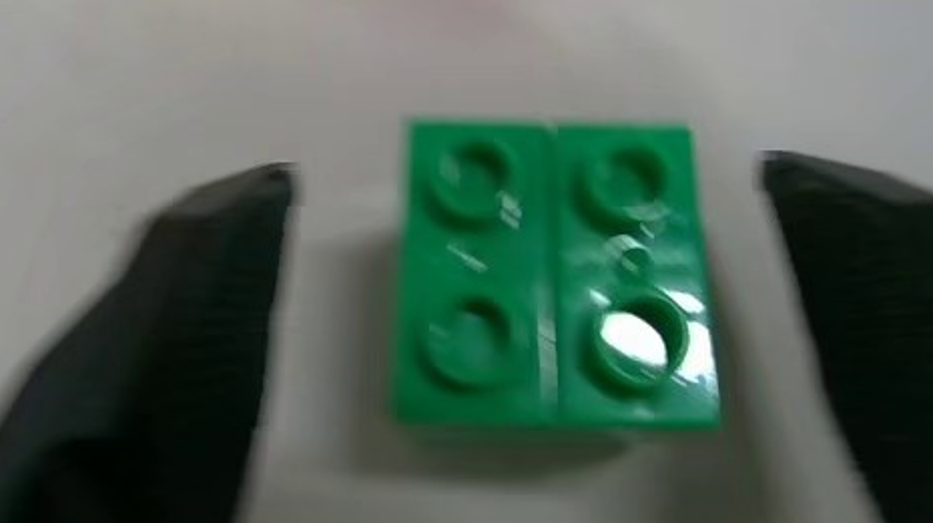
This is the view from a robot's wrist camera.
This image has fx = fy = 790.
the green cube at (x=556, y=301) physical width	3.4cm
